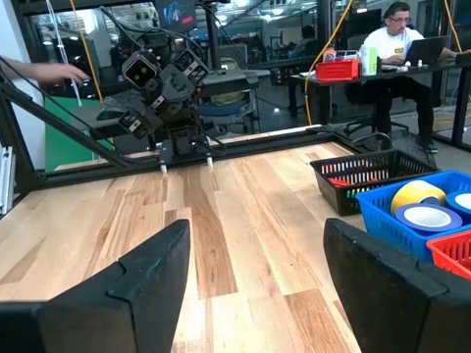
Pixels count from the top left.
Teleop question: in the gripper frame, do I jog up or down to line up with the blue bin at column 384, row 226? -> down
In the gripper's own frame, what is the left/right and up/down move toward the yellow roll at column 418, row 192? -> 21.2 cm right, 9.3 cm down
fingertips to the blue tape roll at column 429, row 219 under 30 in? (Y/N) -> Y
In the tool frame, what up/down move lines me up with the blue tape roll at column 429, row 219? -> 10.3 cm down
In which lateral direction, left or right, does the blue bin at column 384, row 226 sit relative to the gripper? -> right
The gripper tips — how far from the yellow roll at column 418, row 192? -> 34.2 cm
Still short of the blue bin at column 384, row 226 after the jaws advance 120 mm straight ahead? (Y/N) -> Y
